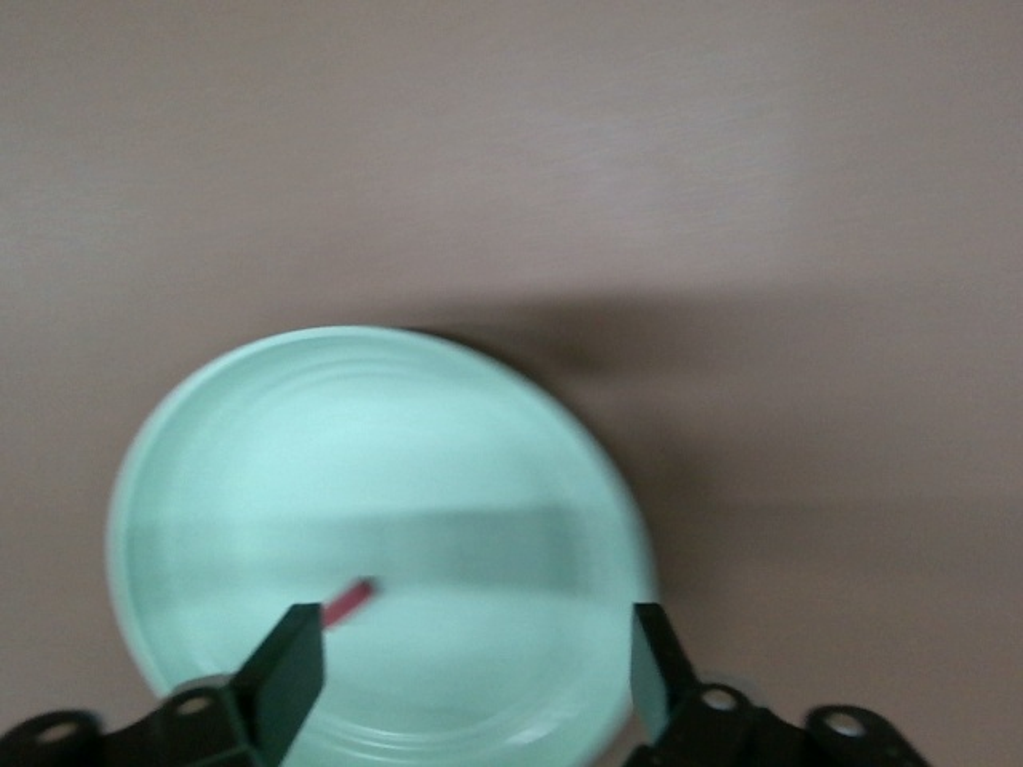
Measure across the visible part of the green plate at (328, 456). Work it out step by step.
Physical size ~ 19.4 cm
Opposite edges: (109, 547), (646, 547)
Size in the image = 646 - 109 = 537 px
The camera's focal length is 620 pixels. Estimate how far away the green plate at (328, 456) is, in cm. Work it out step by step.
Distance from the camera = focal length * physical size / size in the image = 620 * 19.4 / 537 = 22.4 cm
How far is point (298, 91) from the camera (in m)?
0.21
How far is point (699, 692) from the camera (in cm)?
11.2
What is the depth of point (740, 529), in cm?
22.6
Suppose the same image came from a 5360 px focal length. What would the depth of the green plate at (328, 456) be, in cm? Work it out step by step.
Distance from the camera = focal length * physical size / size in the image = 5360 * 19.4 / 537 = 193.6 cm
